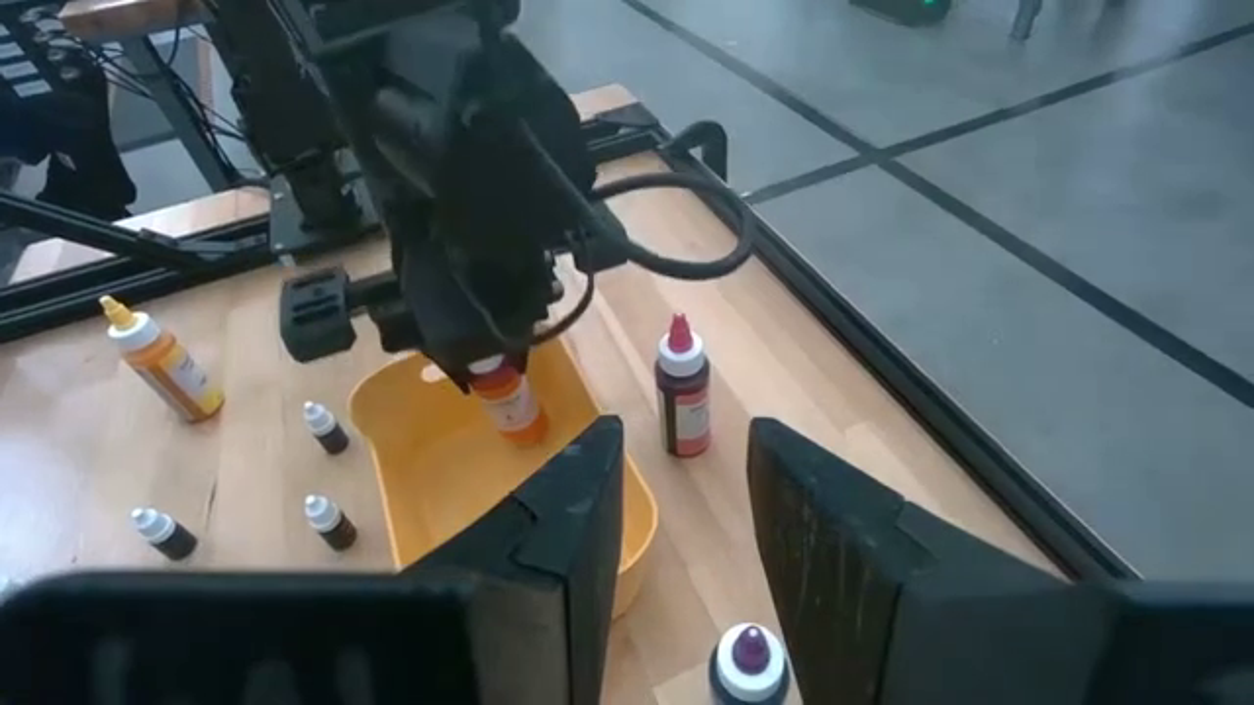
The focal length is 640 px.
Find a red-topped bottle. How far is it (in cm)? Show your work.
Location: (680, 371)
Endpoints: (657, 385), (708, 384)
Span in pixels = sqrt((708 - 657)^2 + (385 - 384)^2) = 51 px
True span: about 3.2 cm
Distance from the camera = focal length * true span / span in pixels = 640 * 3.2 / 51 = 40.2 cm
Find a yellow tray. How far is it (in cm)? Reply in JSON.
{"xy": [451, 467], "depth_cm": 45.3}
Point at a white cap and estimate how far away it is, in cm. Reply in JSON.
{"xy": [153, 525], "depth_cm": 40.6}
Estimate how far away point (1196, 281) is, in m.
1.648
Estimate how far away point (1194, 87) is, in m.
2.301
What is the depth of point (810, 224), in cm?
201.9
